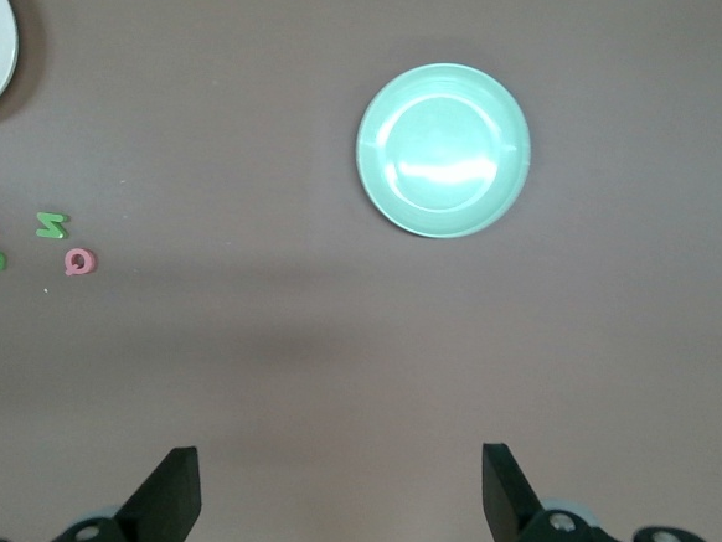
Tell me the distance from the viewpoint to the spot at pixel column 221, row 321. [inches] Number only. 24
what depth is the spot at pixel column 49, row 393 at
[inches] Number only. 24
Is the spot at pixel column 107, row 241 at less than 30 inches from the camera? Yes.
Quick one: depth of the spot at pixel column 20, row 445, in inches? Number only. 25
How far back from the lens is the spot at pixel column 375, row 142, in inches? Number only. 22
